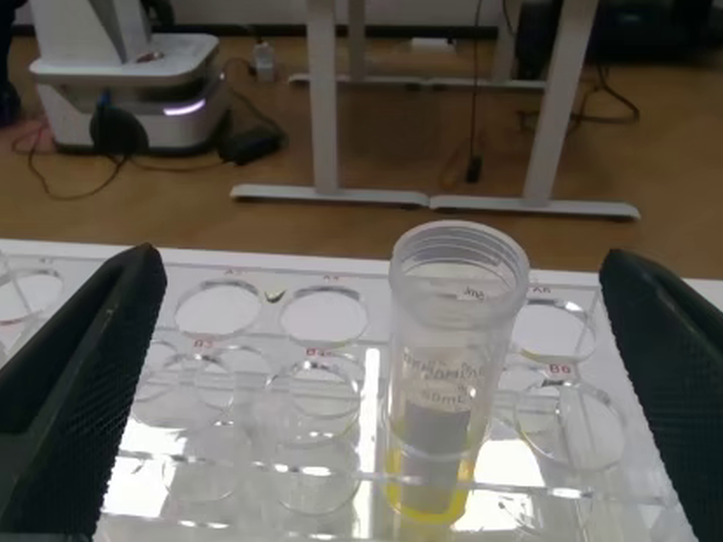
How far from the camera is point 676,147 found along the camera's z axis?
6.543 ft

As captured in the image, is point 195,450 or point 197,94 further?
point 197,94

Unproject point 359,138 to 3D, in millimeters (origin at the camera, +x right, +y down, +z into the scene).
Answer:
(-8, -473, 2047)

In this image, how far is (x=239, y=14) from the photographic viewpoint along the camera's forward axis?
3030 mm

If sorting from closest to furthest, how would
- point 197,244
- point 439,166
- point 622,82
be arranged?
point 197,244
point 439,166
point 622,82

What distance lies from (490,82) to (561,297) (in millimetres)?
2388

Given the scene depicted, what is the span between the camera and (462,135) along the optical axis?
6.791 ft

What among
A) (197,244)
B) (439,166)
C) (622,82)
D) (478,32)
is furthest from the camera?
(478,32)

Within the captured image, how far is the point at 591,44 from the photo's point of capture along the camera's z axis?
2.592 m

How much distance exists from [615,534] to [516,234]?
1441 mm

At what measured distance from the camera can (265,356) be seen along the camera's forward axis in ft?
0.599

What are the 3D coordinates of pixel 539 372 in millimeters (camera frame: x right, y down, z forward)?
(55, 32, 177)

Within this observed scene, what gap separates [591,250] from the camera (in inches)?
60.36

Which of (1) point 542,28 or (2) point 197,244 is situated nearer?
(2) point 197,244

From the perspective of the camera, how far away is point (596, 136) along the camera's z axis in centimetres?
205.4

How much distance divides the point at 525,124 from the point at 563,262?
2.710 ft

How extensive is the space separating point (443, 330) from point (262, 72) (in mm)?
2545

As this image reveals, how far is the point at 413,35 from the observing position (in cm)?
302.2

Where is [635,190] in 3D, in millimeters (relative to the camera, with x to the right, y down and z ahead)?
(841, -246, 1777)

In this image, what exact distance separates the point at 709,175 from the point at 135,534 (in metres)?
2.082

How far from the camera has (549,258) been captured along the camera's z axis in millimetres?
1505

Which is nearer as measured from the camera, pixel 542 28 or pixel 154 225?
pixel 154 225

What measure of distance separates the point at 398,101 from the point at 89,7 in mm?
1144
